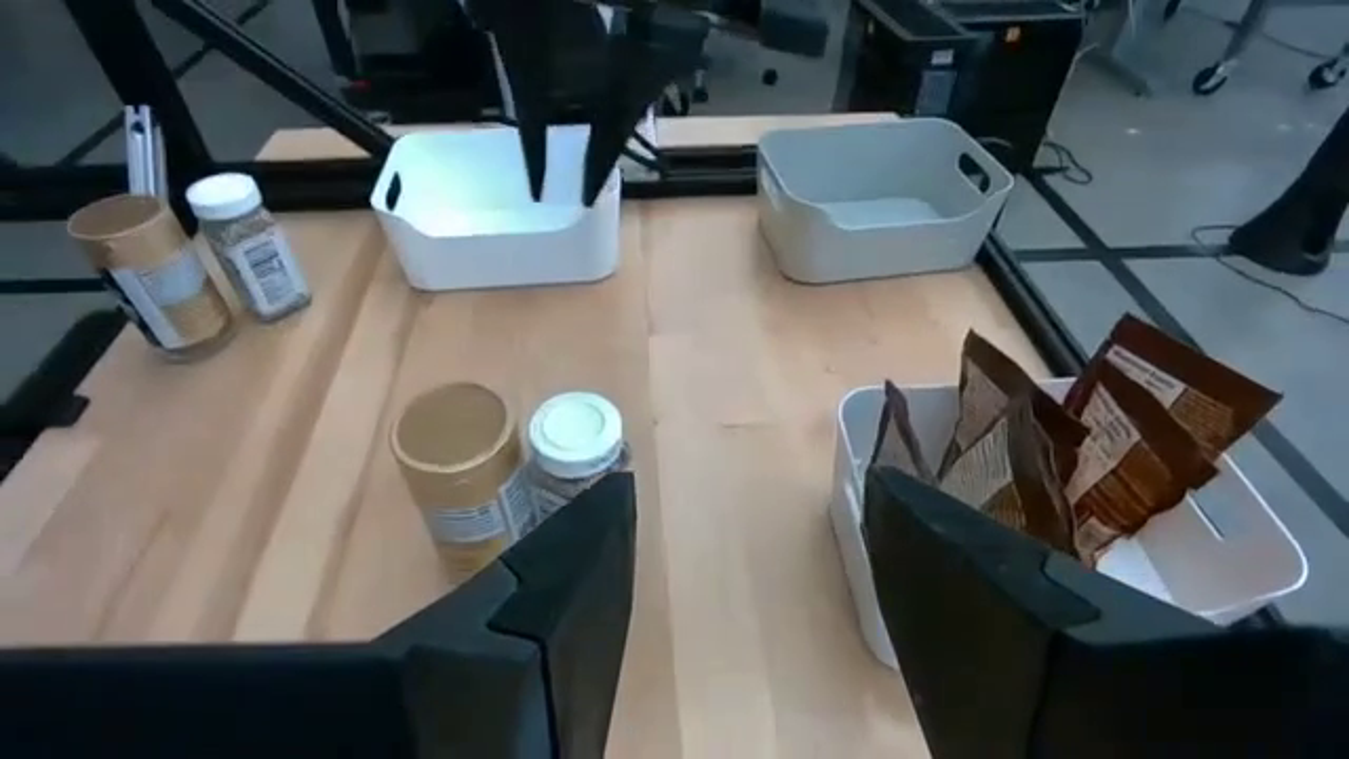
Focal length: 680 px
Operator: If a portrait-mode effect kept the foreground crisp and blurred the background, which of the jar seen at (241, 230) or the lid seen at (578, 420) would end up sharper?
A: the jar
B: the lid
Robot: B: the lid
Operator: Picture a shutter sliding up over the image from the bottom. Which gets covered first: the jar or the lid?
A: the jar
B: the lid
Robot: B: the lid
Operator: As the camera sees it, on which side, right or left, is the lid free to be touched without a sideways swipe also catching the jar?
A: left
B: right
Robot: B: right
Operator: Which border of the frame, right or left, lies nearest the jar?
A: right
B: left
Robot: B: left
Operator: Which is nearer to bumping into the bottom border of the picture: the lid or the jar?
A: the lid
B: the jar
Robot: A: the lid
Operator: Making a collage where they overlap and the real depth order is kept, which of the lid or the jar goes in front?
A: the lid
B: the jar
Robot: A: the lid
